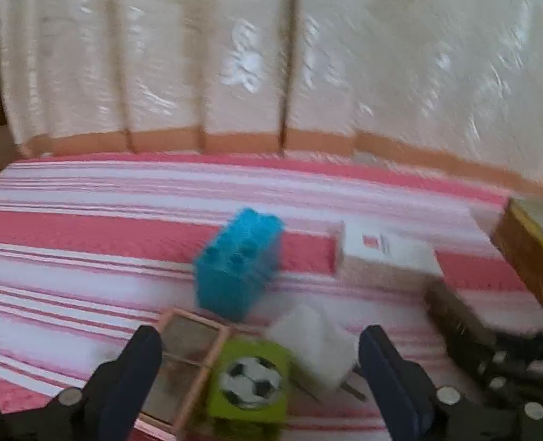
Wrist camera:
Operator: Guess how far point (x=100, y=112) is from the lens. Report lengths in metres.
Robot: 0.351 m
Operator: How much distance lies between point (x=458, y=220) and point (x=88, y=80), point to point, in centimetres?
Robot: 46.3 cm
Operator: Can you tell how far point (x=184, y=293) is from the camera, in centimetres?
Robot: 20.4 cm
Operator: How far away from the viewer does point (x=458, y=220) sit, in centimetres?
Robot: 32.9 cm
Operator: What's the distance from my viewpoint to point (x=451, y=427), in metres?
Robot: 0.057 m
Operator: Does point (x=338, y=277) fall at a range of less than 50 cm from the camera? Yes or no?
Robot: yes
